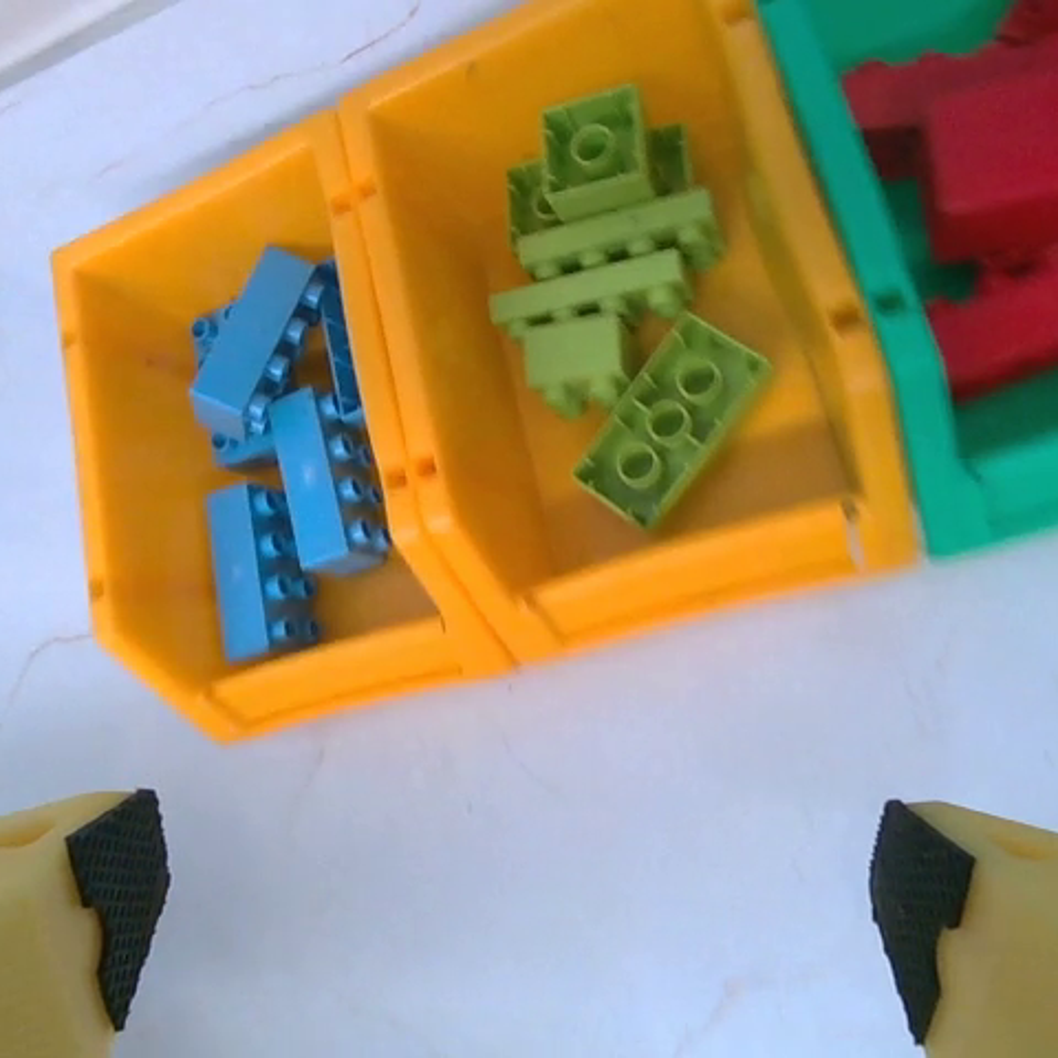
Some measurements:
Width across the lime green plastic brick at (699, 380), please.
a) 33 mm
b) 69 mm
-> a) 33 mm
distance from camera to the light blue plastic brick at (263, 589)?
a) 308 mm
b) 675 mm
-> a) 308 mm
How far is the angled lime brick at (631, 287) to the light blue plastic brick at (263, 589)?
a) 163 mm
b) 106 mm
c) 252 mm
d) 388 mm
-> a) 163 mm
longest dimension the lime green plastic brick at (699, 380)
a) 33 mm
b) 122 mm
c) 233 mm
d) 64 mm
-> d) 64 mm
